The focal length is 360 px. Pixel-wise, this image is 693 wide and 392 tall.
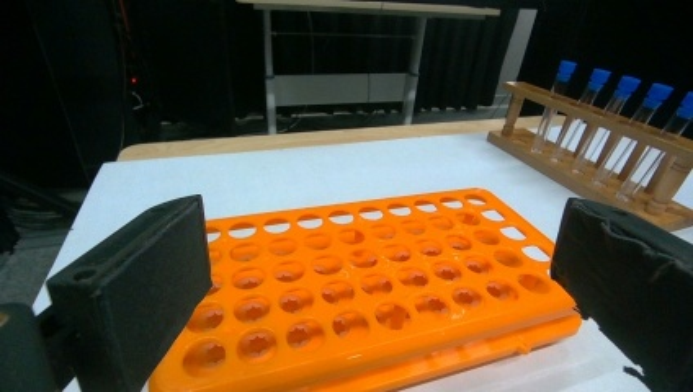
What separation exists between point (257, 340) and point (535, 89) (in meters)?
0.461

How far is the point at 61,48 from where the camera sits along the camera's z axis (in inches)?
42.25

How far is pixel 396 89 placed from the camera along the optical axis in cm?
192.9

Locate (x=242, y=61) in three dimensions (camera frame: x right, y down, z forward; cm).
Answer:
(-60.4, -78.7, 205.3)

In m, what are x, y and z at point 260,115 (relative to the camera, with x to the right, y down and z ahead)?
(-0.548, -0.520, 2.259)

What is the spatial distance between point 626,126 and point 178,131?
2.042 metres

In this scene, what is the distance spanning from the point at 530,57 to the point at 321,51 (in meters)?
1.083

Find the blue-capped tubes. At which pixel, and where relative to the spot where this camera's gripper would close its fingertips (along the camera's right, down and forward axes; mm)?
(626,87), offset (274, -118, 242)

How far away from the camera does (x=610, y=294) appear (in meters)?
0.074

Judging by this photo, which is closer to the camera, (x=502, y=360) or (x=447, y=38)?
(x=502, y=360)

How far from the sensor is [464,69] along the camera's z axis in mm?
2516

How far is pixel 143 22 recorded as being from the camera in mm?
1692

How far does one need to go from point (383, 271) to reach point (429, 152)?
300 mm

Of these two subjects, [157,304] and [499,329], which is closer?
[157,304]

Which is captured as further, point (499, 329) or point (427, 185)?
point (427, 185)

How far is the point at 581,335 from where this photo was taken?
23.6cm

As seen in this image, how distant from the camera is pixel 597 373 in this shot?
213 mm

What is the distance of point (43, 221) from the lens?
1.263 m

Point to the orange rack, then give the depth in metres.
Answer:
(368, 286), 0.201 metres
